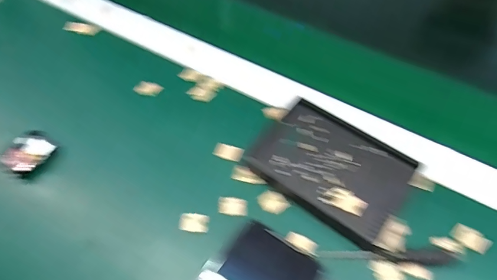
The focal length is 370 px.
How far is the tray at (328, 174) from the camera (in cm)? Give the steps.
Edges: (260, 134), (398, 210)
True size parallel to the image plane ≈ 14.4 cm
Size in pixels = √((398 − 260)² + (210 − 134)²) = 158 px
Distance from the camera = focal length × true size / size in pixels = 370 × 14.4 / 158 = 33.7 cm
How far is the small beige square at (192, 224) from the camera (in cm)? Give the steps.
Edges: (178, 221), (207, 224)
True size parallel to the image plane ≈ 2.5 cm
Size in pixels = √((207 − 178)² + (224 − 221)²) = 29 px
Distance from the camera = focal length × true size / size in pixels = 370 × 2.5 / 29 = 31.9 cm
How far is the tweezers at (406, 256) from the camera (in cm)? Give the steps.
Edges: (316, 256), (458, 256)
True size parallel to the image plane ≈ 11.6 cm
Size in pixels = 458 − 316 = 142 px
Distance from the camera = focal length × true size / size in pixels = 370 × 11.6 / 142 = 30.2 cm
